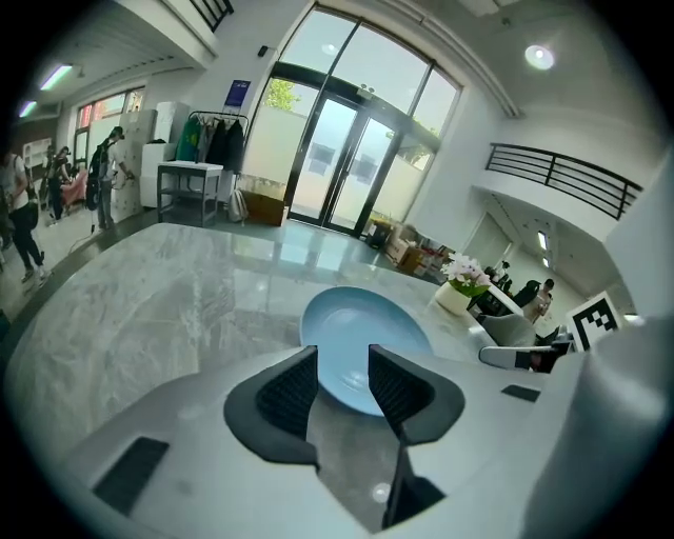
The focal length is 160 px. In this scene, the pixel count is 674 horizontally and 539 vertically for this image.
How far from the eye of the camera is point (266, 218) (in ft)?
7.59

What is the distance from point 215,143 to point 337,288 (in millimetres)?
2773

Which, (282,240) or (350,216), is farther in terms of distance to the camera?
(350,216)

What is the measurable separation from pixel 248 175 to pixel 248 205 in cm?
69.1

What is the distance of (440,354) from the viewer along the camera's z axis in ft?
0.98

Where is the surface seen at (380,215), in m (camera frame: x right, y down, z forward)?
(0.876, -1.171, 3.272)

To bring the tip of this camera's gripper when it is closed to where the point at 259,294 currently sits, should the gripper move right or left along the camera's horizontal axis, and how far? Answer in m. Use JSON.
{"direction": "left", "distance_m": 0.156}

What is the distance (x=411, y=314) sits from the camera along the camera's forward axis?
39.3cm

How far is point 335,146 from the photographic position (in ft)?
7.83

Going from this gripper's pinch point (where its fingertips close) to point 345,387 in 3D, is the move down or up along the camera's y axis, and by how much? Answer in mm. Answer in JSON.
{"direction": "down", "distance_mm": 101}

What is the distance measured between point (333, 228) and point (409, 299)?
2.88m

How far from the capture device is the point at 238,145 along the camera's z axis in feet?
5.30

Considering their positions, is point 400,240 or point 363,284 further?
point 400,240

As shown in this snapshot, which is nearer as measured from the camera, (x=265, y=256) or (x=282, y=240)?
(x=265, y=256)

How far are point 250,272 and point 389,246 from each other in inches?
121.53

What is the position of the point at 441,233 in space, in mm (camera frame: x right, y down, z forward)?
(2474, -886, 3444)

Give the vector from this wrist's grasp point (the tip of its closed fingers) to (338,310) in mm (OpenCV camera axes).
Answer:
(-11, 25, 191)

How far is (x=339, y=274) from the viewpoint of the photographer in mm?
441

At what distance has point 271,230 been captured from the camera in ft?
7.38

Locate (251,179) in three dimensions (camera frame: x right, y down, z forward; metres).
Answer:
(-1.549, -1.575, 2.352)

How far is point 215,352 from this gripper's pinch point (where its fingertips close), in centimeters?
18.2

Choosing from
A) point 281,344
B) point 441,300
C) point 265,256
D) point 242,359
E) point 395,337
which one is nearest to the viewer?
point 242,359

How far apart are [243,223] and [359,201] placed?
2.14 metres

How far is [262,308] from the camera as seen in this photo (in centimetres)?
25.0

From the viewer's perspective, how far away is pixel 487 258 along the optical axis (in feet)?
15.00

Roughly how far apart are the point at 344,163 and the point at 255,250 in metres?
2.89

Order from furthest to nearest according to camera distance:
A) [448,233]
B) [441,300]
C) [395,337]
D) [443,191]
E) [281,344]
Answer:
[448,233], [443,191], [441,300], [395,337], [281,344]
